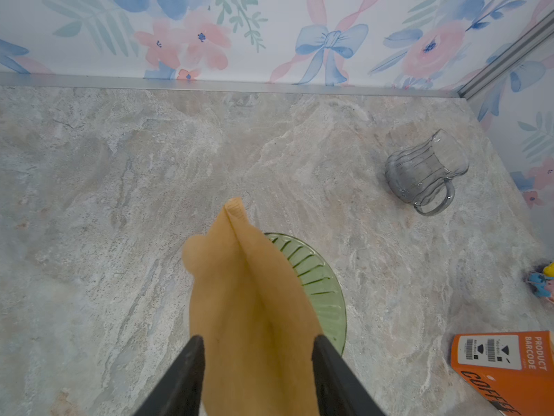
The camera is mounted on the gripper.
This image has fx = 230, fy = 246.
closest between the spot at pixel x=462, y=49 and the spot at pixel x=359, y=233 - the spot at pixel x=359, y=233
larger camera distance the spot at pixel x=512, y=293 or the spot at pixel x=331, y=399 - the spot at pixel x=512, y=293
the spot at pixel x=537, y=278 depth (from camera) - 48.3 cm
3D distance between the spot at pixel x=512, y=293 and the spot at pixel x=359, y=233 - 33.4 cm
